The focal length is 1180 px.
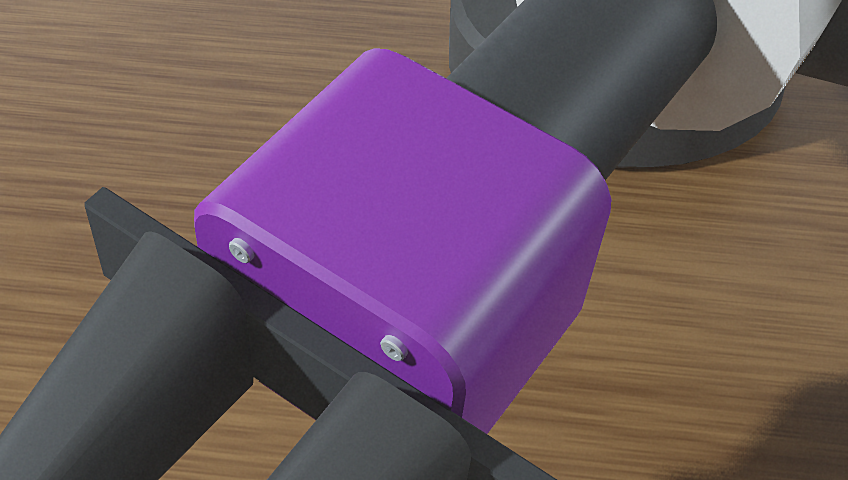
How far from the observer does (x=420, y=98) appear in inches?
9.01

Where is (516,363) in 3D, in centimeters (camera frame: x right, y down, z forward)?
(1.8, 2.4, 22.6)

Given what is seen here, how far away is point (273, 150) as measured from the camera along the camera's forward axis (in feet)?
0.722

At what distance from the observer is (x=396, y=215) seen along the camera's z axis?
21.1cm

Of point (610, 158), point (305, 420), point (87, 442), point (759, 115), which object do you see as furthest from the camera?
point (759, 115)

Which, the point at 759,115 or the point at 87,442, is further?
the point at 759,115

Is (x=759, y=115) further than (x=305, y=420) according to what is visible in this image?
Yes

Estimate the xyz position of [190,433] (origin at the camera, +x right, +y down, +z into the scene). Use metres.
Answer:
(-0.044, 0.036, 0.223)

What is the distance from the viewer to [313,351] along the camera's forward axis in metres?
0.212

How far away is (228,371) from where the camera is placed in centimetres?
22.3

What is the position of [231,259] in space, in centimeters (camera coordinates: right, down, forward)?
(-3.6, 0.4, 22.0)

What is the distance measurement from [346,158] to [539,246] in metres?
0.039

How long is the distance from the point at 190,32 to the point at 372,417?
0.346m

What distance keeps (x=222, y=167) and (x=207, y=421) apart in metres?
0.227

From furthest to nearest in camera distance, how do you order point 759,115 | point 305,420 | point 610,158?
point 759,115, point 305,420, point 610,158

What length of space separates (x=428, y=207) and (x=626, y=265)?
0.677ft

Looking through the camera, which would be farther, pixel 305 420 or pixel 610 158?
pixel 305 420

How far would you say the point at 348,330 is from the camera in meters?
0.210

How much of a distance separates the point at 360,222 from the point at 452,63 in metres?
0.276

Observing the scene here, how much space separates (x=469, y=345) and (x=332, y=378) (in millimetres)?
28

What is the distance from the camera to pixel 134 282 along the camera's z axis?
0.211 m

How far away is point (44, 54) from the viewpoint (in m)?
0.495

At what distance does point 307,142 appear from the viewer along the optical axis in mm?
220
